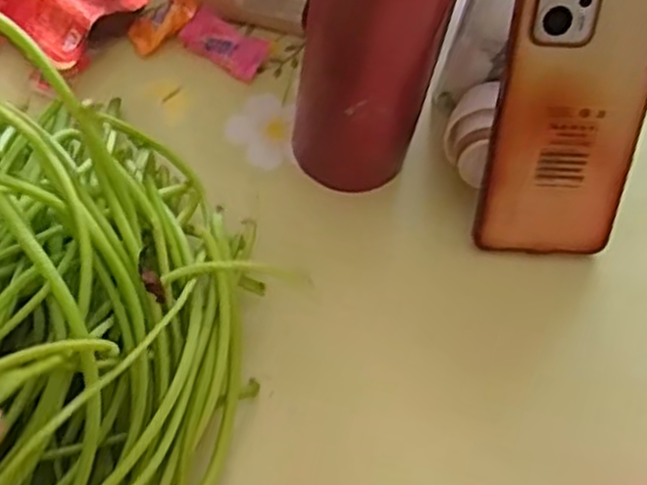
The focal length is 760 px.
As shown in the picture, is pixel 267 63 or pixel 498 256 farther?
pixel 267 63

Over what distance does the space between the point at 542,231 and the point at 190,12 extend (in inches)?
9.78

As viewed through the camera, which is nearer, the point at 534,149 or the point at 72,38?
the point at 534,149

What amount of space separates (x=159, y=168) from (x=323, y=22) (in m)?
0.117

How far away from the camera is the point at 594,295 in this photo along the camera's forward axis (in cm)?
42.4

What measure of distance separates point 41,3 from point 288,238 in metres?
0.213

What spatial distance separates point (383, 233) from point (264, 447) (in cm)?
14.1

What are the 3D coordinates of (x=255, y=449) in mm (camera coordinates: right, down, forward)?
(-33, 101, 366)

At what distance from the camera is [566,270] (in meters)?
0.431

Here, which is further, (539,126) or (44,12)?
(44,12)

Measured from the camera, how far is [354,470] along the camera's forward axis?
1.204 feet

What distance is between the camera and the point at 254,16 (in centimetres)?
49.2

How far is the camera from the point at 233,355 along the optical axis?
35.7 centimetres

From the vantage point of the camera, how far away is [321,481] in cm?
36.3

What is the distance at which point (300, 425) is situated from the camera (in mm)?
374

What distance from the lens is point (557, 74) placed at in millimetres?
383

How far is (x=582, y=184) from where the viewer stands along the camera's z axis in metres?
0.408

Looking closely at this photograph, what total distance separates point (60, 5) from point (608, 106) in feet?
1.049

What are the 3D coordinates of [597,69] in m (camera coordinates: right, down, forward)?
(0.135, -0.085, 0.381)

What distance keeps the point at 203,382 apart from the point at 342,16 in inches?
7.07

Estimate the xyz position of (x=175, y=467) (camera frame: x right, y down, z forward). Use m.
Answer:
(-0.065, 0.099, 0.327)
